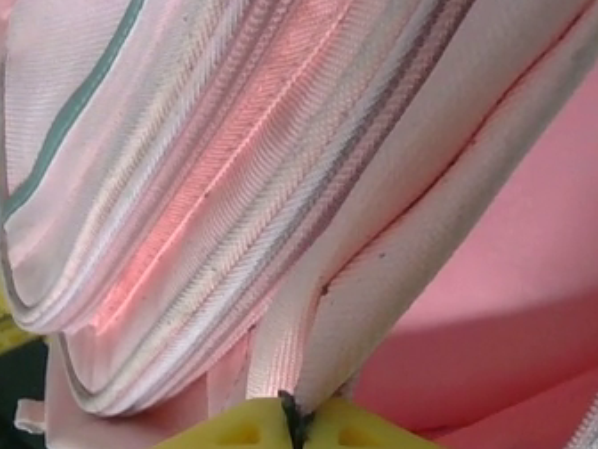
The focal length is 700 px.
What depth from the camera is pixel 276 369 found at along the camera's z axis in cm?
9.5

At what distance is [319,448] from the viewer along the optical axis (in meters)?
0.078

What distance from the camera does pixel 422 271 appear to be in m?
0.088

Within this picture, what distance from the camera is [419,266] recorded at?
0.088 meters

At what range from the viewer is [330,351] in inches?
3.47

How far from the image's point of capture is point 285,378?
0.093 meters

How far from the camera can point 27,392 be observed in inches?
11.31
